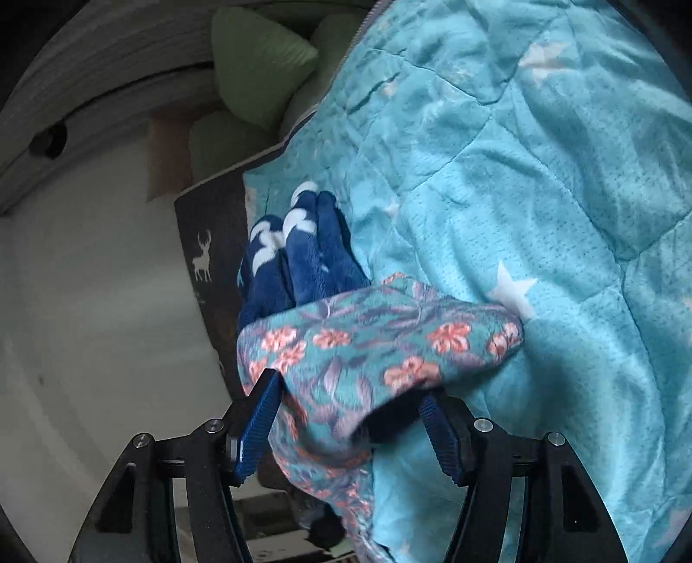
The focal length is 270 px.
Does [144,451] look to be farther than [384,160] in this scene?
No

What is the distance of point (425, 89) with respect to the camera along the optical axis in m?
0.092

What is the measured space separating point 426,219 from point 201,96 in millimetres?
1176

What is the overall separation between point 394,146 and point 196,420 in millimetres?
1844

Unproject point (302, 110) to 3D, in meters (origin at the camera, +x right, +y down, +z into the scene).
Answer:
(-0.109, -0.451, 0.498)

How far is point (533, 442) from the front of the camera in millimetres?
62

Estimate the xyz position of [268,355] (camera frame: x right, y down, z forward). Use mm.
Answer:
(-38, 24, 122)

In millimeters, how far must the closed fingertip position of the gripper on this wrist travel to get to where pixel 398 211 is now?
89

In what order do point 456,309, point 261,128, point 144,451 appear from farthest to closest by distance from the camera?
point 261,128
point 456,309
point 144,451

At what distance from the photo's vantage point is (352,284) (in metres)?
0.171

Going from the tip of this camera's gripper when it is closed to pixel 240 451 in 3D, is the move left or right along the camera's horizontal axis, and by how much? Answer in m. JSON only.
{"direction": "left", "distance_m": 0.033}

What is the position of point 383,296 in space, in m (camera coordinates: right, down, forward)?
(0.018, -0.004, 0.136)

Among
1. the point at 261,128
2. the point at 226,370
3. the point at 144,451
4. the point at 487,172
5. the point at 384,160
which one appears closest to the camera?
the point at 144,451

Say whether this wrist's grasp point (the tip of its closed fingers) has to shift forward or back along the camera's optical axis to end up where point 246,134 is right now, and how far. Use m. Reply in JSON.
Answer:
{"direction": "forward", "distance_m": 0.703}

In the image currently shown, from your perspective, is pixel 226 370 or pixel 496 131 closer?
pixel 496 131

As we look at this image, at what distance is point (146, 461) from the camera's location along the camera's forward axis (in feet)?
0.163

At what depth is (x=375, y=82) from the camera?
0.128 m

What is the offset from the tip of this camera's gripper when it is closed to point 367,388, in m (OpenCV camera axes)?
(0.006, -0.006, -0.034)

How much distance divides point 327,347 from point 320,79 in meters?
0.584

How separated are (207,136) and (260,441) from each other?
1.198m

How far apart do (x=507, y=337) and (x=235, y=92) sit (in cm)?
89.0

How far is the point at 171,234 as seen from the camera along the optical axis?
1.096 metres

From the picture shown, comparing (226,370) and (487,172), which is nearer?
(487,172)

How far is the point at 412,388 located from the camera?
93 millimetres

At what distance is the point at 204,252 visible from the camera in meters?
1.040

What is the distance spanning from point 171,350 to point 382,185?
154.8cm

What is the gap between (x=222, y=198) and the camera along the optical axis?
871mm
